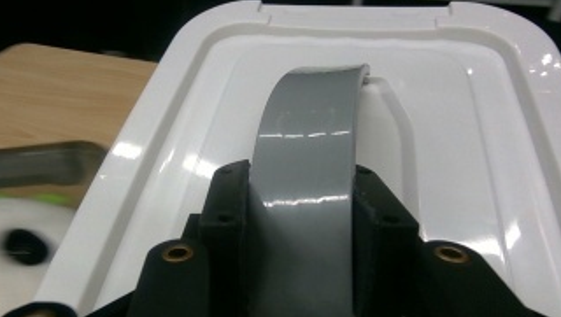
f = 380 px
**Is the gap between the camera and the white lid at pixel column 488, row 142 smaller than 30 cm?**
yes

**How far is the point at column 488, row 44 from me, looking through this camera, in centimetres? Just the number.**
21.4

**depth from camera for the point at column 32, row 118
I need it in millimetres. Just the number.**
469

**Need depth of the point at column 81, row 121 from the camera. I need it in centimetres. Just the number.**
46.0

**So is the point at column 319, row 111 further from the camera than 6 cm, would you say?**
yes

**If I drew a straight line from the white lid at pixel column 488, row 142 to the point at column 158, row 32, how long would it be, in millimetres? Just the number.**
1571

